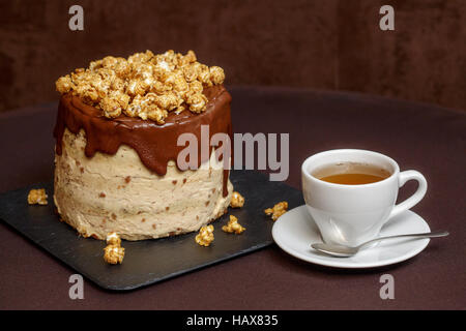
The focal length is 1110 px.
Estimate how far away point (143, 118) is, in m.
1.076
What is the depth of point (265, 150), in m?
1.363
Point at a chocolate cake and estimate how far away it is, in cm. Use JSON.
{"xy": [139, 146], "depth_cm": 108.0}
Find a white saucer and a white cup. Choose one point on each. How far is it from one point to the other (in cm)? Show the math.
White saucer: at (380, 254), depth: about 103.7 cm
White cup: at (355, 200), depth: about 102.0 cm
Difference across the image: about 5.8 cm
Depth difference = 103.7 - 102.0 = 1.7 cm
Straight-line distance = sqrt(difference across the image^2 + depth difference^2) = sqrt(5.8^2 + 1.7^2) = 6.0 cm
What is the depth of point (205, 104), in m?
1.116
